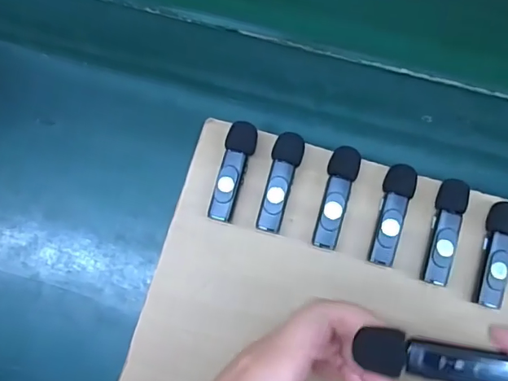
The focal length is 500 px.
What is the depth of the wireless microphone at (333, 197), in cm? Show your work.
Opposite edges: (349, 146), (318, 247)
True size across the line of sight ≈ 6.7 cm
Size in pixels = sqrt((349 - 318)^2 + (247 - 146)^2) = 106 px
Depth = focal length * true size / size in pixels = 500 * 6.7 / 106 = 31.6 cm
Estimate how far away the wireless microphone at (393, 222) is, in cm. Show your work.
Opposite edges: (404, 164), (379, 264)
True size across the line of sight ≈ 6.5 cm
Size in pixels = sqrt((404 - 379)^2 + (264 - 164)^2) = 103 px
Depth = focal length * true size / size in pixels = 500 * 6.5 / 103 = 31.6 cm
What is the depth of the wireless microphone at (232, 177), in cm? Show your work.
Opposite edges: (248, 122), (215, 220)
True size across the line of sight ≈ 6.6 cm
Size in pixels = sqrt((248 - 215)^2 + (220 - 122)^2) = 103 px
Depth = focal length * true size / size in pixels = 500 * 6.6 / 103 = 32.0 cm
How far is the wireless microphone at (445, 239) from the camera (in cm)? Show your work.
Opposite edges: (457, 179), (430, 283)
True size across the line of sight ≈ 6.7 cm
Size in pixels = sqrt((457 - 430)^2 + (283 - 179)^2) = 107 px
Depth = focal length * true size / size in pixels = 500 * 6.7 / 107 = 31.3 cm
